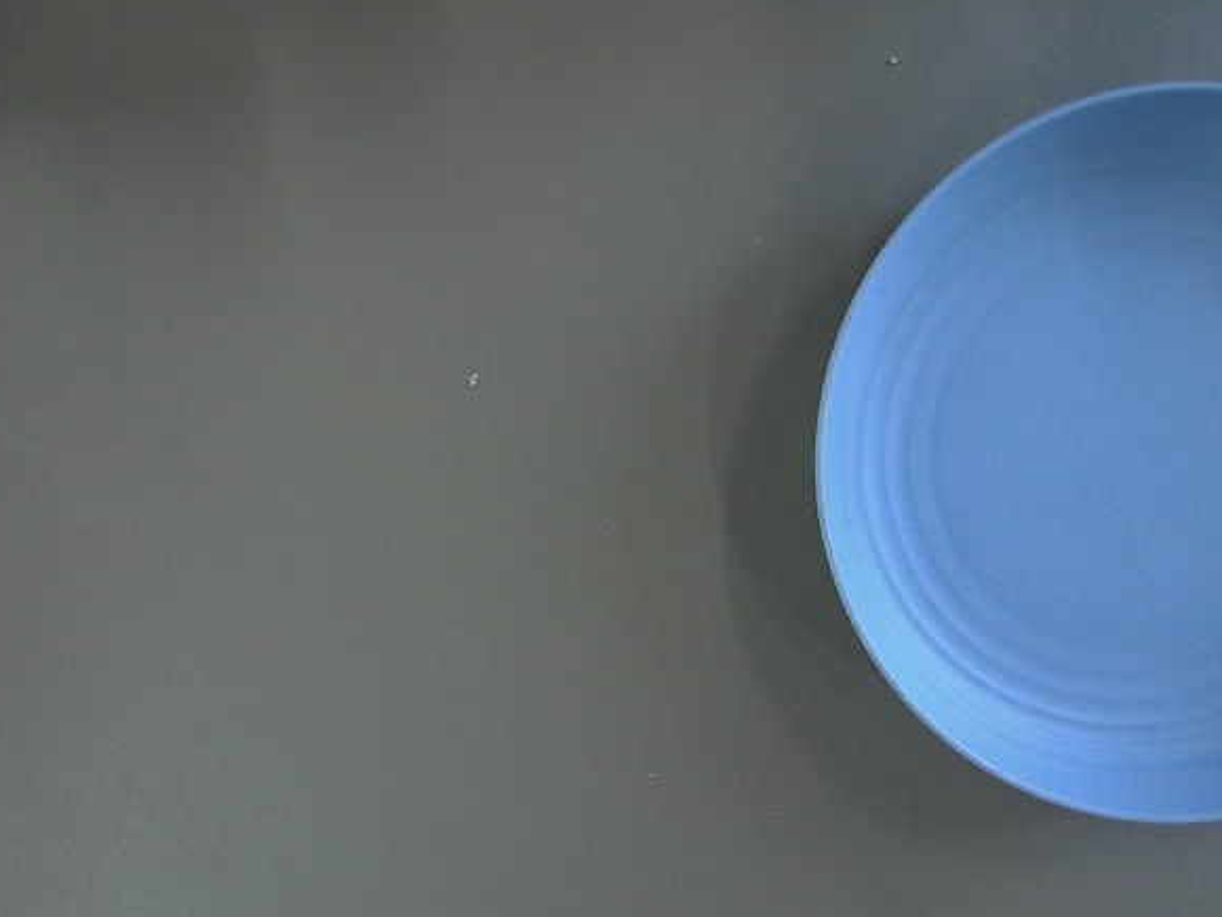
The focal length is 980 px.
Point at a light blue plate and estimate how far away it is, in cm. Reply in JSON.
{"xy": [1022, 405], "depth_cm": 32.2}
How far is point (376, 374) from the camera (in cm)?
33.3
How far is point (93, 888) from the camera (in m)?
0.342
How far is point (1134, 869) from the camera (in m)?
0.335
